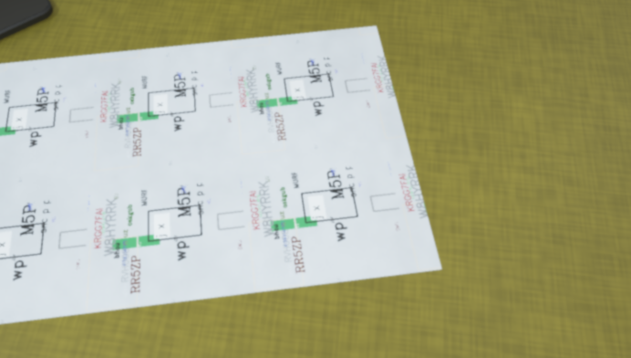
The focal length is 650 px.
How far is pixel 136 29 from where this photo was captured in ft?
1.662

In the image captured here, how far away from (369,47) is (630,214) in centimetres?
21.7

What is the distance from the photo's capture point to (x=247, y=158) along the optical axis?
17.38 inches

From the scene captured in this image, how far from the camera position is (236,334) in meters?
0.376

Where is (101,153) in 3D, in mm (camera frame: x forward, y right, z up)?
(442, -147, 17)

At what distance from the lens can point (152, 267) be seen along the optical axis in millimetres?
398

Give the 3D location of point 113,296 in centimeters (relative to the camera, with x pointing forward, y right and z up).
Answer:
(38.7, -12.1, -7.0)

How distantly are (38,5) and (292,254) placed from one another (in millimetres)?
297

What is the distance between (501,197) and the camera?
0.427 meters

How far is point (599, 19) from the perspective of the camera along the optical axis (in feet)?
1.692

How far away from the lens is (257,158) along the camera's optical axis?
0.442 meters

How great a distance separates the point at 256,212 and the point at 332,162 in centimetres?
6.3

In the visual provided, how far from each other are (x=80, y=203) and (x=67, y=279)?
5.4 cm

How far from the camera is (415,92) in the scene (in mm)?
474

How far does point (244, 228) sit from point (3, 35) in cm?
25.9

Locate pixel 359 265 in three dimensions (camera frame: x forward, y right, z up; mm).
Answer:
(400, 27, -53)

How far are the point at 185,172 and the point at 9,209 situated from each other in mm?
116

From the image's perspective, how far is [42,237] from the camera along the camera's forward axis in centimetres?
40.7
